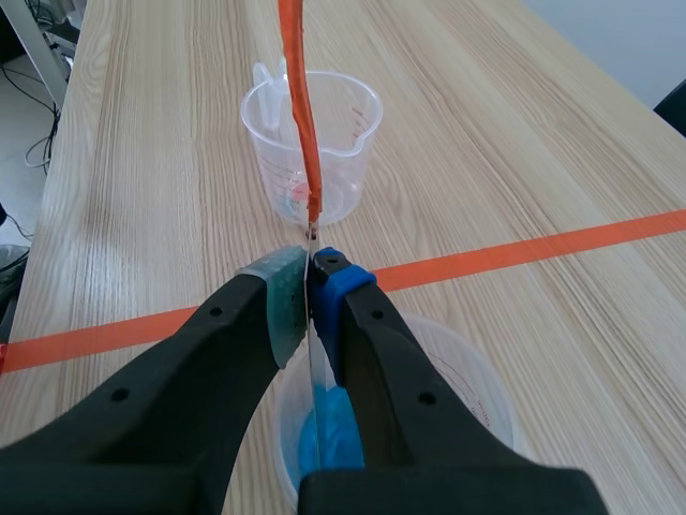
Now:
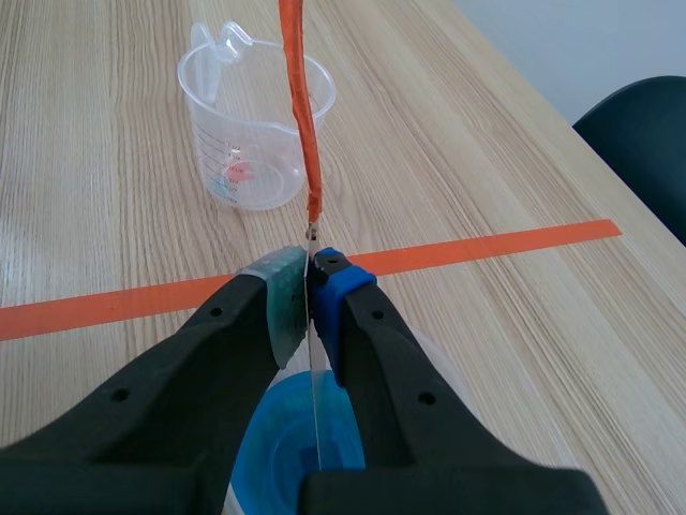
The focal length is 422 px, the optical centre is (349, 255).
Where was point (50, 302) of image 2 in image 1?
[150, 316]
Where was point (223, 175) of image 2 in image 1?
[288, 196]
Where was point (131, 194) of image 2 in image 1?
[210, 219]
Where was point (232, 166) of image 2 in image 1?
[293, 188]
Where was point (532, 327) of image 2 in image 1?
[601, 328]
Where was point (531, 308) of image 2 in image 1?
[600, 308]
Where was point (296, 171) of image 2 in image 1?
[354, 186]
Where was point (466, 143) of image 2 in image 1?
[528, 140]
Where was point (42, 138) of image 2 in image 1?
[139, 177]
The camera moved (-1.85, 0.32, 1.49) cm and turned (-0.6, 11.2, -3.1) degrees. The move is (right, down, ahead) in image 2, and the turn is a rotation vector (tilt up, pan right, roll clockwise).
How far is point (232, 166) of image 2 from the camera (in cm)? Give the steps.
Same point in image 1: (293, 188)
Lens distortion: small
Corrected for the turn = (293, 188) rotated by (0.6, -11.2, 3.1) degrees = (210, 175)
Parallax in x = 210 - 232 = -22 px
Pixels from centre = 210 - 349 = -139 px
Depth = (focal length * move right - pixels from centre * move ahead) / parallax = (422 * (-1.85) - (-139) * 1.49) / (-22) = (-780.7 - (-207.11)) / (-22) = -573.59 / (-22) = 26.1 cm
